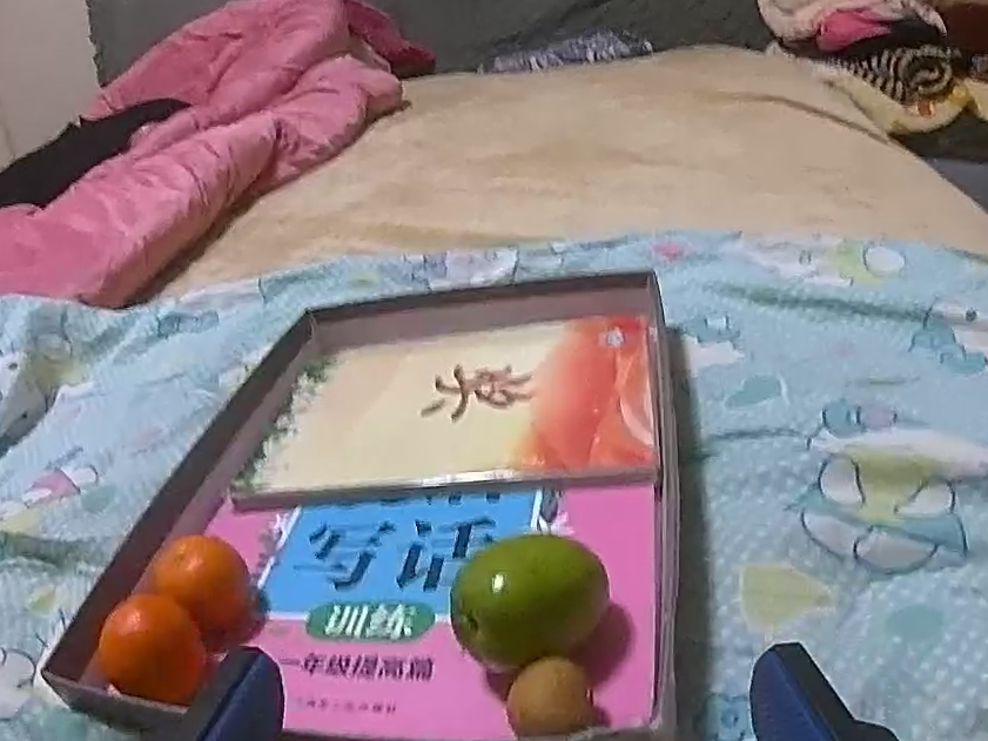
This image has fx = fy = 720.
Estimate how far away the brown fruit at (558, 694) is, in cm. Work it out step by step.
Actual size ≈ 2.4 cm
Edges: (506, 706), (590, 688)
Apparent size = √((590 − 506)² + (706 − 688)²) = 86 px
Depth = focal length × actual size ÷ apparent size = 720 × 2.4 ÷ 86 = 20.1 cm
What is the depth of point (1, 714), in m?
0.218
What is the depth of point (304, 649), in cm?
25.5
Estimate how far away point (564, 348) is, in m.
0.389
